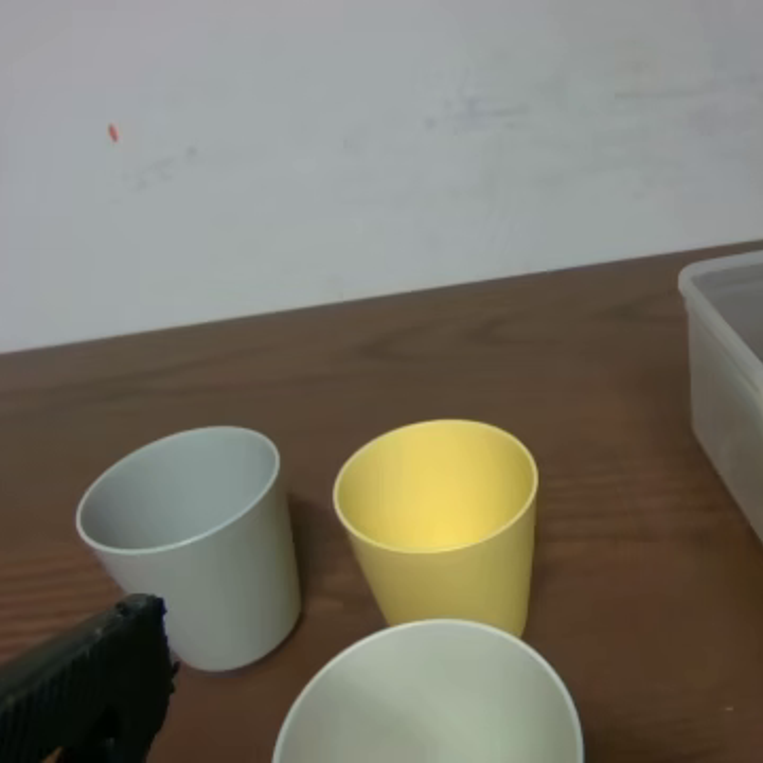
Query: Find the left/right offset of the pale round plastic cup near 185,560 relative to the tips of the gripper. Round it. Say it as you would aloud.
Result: Left: eleven centimetres.
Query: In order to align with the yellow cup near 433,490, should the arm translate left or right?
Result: Left.
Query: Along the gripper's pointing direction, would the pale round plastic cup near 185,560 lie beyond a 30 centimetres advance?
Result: No.
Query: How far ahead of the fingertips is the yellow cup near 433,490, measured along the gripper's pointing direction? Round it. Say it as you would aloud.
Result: Eighteen centimetres.
